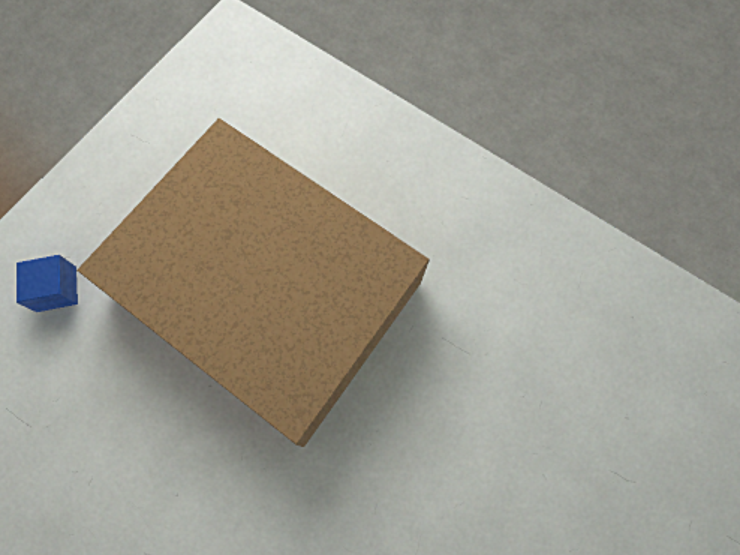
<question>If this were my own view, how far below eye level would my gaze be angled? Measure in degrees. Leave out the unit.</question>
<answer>73</answer>
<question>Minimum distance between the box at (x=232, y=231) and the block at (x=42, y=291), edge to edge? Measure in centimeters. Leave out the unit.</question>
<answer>3.1</answer>
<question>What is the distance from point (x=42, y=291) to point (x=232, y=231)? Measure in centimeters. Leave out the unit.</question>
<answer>18.9</answer>
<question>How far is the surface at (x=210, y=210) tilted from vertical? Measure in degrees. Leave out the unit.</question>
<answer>90</answer>
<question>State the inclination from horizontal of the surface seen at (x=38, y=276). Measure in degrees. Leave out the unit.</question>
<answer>0</answer>
